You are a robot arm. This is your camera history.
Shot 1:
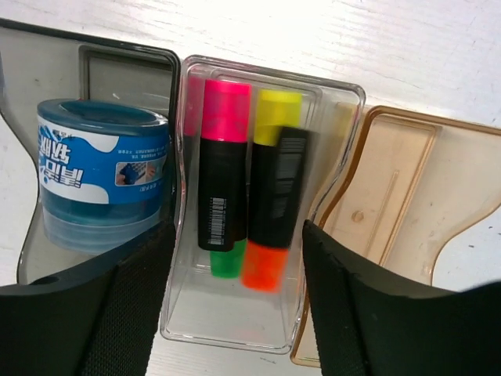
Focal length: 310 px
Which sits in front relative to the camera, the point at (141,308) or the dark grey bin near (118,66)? the point at (141,308)
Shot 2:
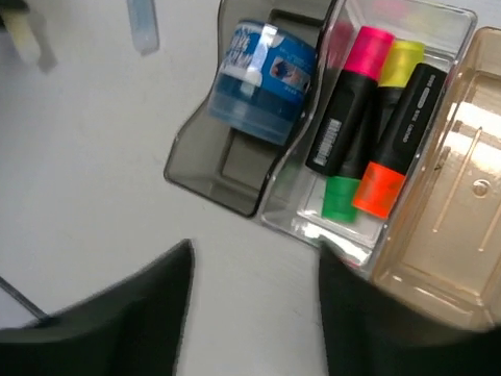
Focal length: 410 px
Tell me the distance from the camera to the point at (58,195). 43.9 cm
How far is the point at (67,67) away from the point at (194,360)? 31.9 cm
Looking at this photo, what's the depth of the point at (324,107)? 29.4 cm
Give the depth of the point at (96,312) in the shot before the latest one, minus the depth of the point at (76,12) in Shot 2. -35.3 cm
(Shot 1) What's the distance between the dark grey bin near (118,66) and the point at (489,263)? 30.3 cm
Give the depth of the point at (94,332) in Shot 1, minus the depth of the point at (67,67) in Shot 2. -35.8 cm
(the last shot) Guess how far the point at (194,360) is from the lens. 36.7 cm
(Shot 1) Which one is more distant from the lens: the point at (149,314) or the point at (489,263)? the point at (489,263)
